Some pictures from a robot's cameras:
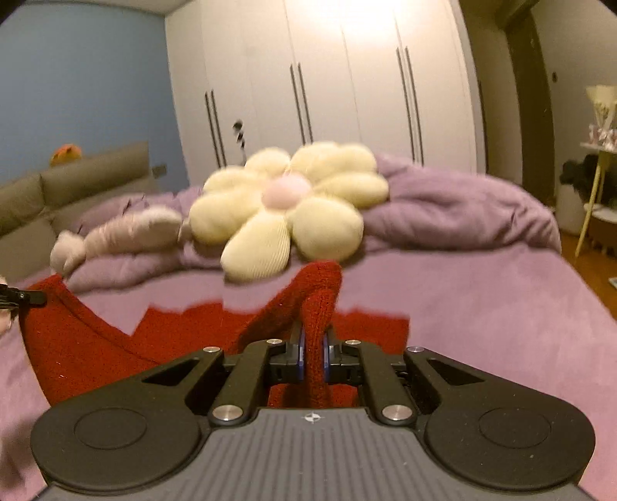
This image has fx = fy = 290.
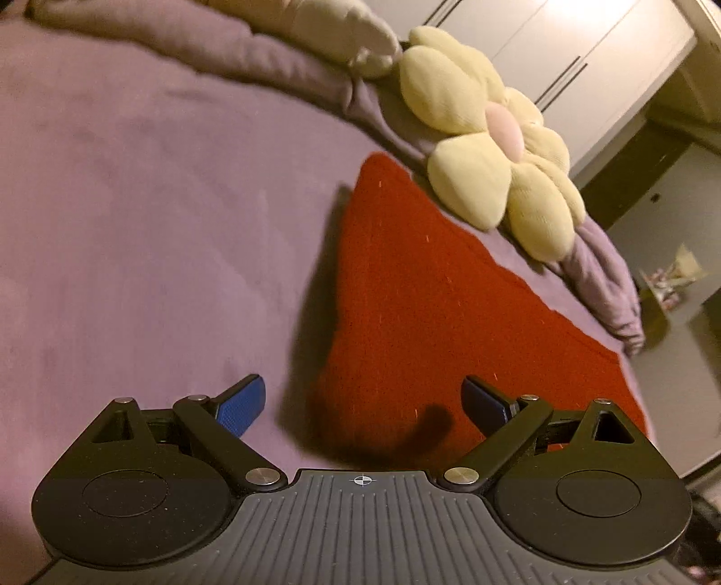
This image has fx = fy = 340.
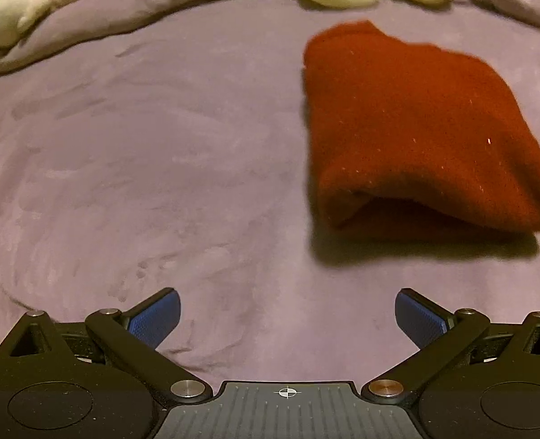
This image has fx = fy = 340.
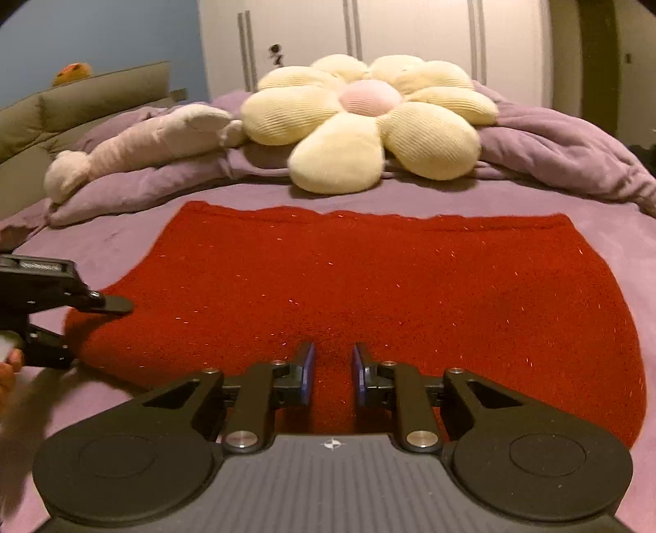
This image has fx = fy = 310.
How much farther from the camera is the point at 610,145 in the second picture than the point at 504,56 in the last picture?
1.49 meters
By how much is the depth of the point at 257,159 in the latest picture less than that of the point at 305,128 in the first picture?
1.45 meters
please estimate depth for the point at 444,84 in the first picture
Around 1.56 meters
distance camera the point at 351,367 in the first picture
Around 0.09 meters
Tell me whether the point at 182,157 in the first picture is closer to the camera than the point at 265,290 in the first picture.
No
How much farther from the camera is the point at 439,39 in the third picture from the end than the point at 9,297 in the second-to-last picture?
0.21 meters
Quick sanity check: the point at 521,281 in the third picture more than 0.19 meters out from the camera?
Yes
